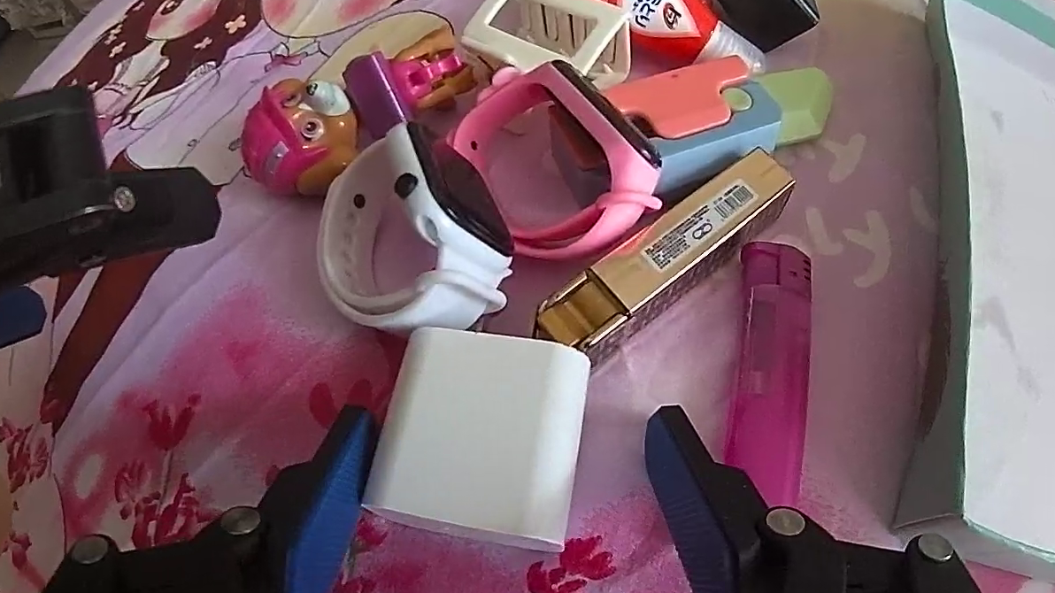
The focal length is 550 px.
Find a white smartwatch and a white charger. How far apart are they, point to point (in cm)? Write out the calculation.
White smartwatch: at (411, 172), depth ~ 11.6 cm
White charger: at (476, 456), depth ~ 10.1 cm
Difference in the image plane ~ 5.9 cm
Depth difference = 11.6 - 10.1 = 1.5 cm
Total distance = sqrt(difference in the image plane**2 + depth difference**2) = sqrt(5.9**2 + 1.5**2) = 6.1 cm
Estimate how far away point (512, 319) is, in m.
0.142
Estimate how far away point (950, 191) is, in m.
0.122
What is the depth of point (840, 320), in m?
0.127
